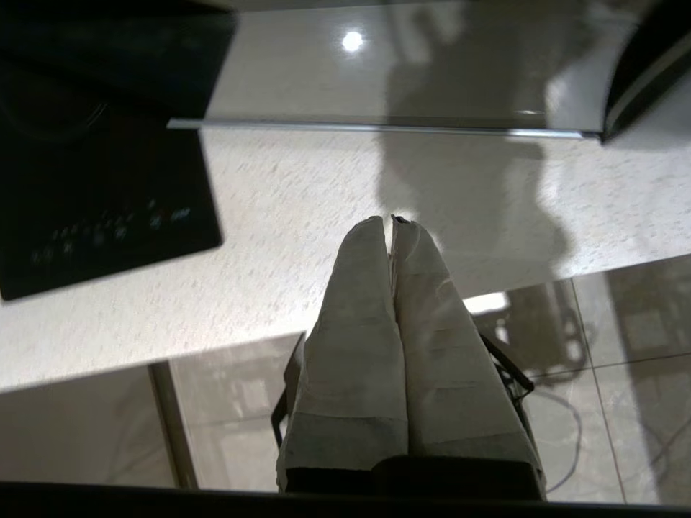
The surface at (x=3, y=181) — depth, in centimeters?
52.9 cm

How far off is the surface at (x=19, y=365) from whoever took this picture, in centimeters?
54.9 cm

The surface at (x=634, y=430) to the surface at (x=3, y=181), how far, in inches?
49.8 in

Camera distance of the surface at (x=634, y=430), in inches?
41.1 in

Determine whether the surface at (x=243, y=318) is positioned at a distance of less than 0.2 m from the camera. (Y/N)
N

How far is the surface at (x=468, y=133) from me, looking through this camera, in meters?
0.378 m

